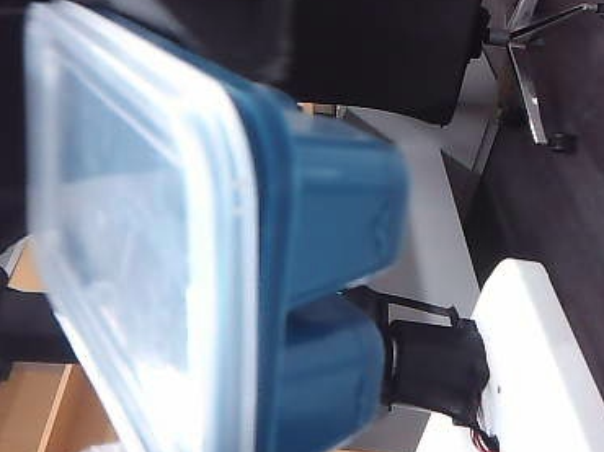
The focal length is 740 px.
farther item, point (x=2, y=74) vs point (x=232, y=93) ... Point (x=2, y=74)
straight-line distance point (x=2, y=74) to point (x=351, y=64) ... 6.4 feet
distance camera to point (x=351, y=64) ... 6.9 feet
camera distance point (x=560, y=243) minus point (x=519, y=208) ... -1.1 feet
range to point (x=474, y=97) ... 8.9 feet
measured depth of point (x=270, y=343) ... 0.3 feet
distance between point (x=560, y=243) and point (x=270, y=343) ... 7.1 feet
